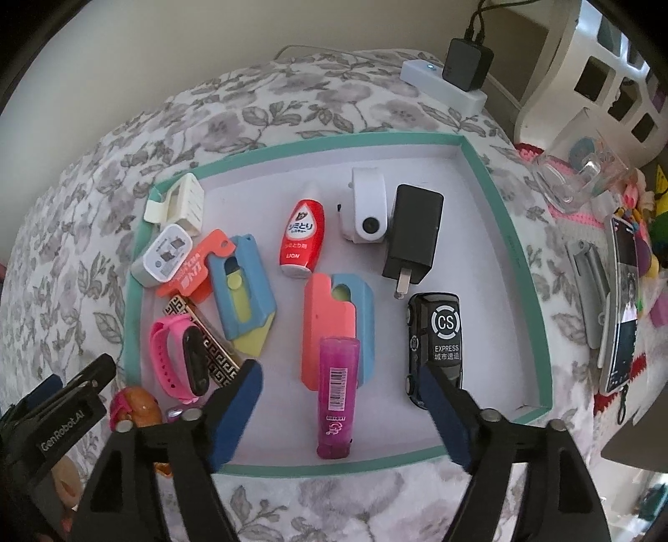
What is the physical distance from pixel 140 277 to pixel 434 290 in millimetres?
220

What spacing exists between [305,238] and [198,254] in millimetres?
78

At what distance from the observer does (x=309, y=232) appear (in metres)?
0.164

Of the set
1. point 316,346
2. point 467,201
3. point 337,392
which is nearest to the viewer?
point 337,392

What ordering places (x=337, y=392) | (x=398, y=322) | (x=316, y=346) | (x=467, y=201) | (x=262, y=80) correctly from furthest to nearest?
(x=262, y=80)
(x=467, y=201)
(x=398, y=322)
(x=316, y=346)
(x=337, y=392)

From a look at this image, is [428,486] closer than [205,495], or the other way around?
[205,495]

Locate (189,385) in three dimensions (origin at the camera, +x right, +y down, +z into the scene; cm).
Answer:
(-8.9, 5.5, 12.8)

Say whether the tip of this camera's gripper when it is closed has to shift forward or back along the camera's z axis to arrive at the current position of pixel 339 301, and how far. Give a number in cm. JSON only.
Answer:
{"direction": "forward", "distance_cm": 2.2}

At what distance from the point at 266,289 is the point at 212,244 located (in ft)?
0.176

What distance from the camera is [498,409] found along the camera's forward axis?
0.471ft

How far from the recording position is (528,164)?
210 millimetres

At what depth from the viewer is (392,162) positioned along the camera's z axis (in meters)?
0.203

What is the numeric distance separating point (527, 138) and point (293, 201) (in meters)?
0.307

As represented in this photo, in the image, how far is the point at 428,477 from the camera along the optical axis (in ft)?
0.440

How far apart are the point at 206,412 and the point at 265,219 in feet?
0.515

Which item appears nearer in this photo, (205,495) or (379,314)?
(205,495)

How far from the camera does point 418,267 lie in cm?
14.2

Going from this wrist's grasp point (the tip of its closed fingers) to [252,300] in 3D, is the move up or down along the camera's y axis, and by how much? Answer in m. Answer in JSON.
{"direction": "up", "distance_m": 0.032}

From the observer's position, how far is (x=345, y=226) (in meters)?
0.175

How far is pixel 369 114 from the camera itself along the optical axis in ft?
0.753

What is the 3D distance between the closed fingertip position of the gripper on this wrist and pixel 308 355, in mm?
23

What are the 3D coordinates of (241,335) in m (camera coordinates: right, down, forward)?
(-0.060, 0.026, 0.150)

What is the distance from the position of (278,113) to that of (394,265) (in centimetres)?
23.4

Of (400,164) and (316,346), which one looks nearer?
(316,346)

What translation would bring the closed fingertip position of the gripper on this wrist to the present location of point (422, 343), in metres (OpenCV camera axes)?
(0.046, -0.008, 0.010)

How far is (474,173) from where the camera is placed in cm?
18.2

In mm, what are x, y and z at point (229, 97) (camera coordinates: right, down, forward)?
(-155, -280, 261)
